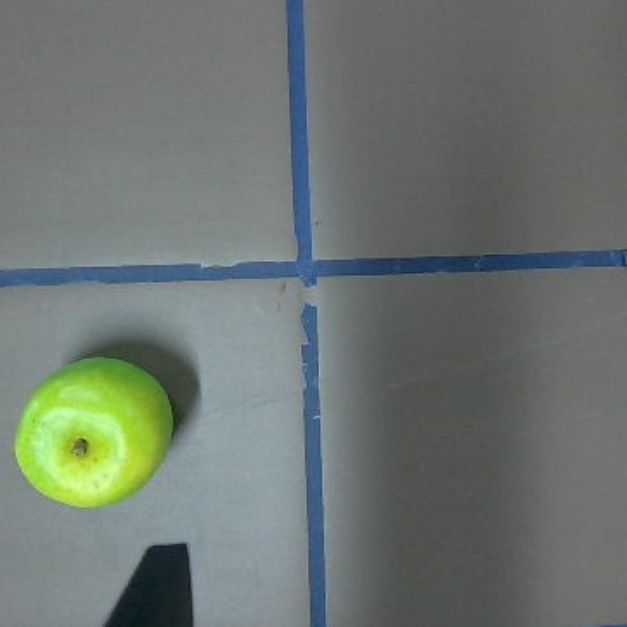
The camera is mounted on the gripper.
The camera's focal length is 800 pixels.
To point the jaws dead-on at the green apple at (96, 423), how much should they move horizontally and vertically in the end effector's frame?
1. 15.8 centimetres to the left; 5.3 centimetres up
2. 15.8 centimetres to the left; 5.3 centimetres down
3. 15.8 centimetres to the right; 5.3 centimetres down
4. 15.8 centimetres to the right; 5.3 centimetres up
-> 2.
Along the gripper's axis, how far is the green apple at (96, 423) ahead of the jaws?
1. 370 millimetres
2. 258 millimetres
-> 2.
